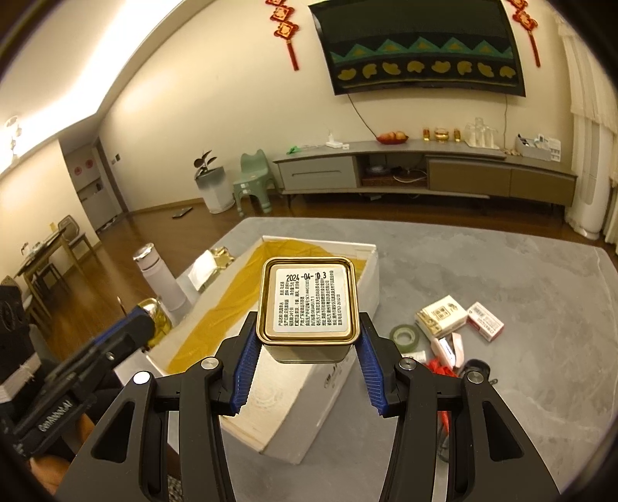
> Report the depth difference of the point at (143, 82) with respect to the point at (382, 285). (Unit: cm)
~163.0cm.
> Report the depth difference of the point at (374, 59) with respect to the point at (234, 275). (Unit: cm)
~73.6cm.
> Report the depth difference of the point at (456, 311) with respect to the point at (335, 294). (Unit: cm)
~20.4cm.
